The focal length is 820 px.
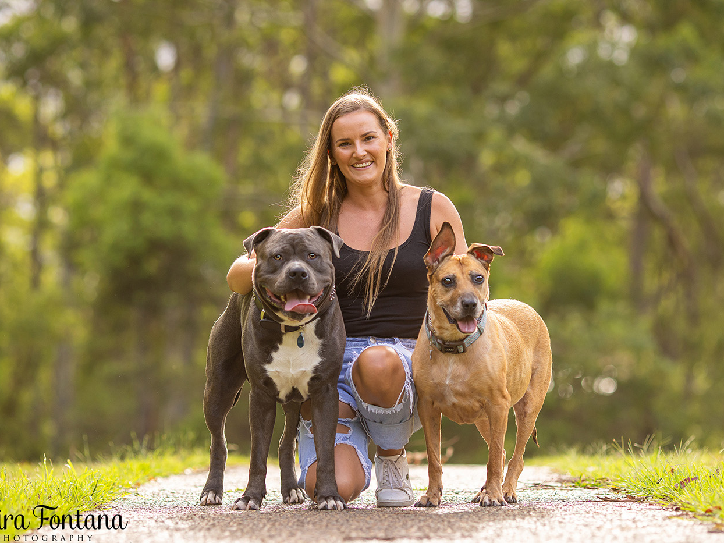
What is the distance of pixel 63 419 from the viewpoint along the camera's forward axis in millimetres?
22784

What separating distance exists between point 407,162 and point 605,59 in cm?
482

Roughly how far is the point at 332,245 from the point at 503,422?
130 cm

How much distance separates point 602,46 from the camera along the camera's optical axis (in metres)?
17.8

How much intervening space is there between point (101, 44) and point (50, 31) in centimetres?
181

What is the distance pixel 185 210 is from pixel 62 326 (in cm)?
538

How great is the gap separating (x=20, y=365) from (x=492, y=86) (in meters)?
14.8

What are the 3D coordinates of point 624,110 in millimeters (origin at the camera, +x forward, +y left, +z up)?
(18440, -5949, 3650)

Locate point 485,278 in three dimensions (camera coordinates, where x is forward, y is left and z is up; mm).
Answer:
(4573, -691, -39)

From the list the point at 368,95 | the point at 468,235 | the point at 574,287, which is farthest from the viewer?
the point at 574,287

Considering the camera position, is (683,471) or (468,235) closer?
(683,471)

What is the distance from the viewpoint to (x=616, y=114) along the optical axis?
61.5 feet

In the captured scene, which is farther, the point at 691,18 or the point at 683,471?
the point at 691,18

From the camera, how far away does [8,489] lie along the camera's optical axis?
4.04m

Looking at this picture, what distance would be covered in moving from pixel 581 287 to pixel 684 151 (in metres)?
9.43

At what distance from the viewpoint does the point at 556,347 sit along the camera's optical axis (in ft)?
58.8

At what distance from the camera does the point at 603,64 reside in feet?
58.1

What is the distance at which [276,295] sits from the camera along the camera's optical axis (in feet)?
13.4

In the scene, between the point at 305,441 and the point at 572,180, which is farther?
the point at 572,180

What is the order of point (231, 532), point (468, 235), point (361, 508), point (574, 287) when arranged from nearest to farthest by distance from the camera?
point (231, 532)
point (361, 508)
point (468, 235)
point (574, 287)

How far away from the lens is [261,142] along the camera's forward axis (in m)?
23.1

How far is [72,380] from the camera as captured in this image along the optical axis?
2594 centimetres

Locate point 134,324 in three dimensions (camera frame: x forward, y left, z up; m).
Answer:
(22.65, 6.31, -1.47)
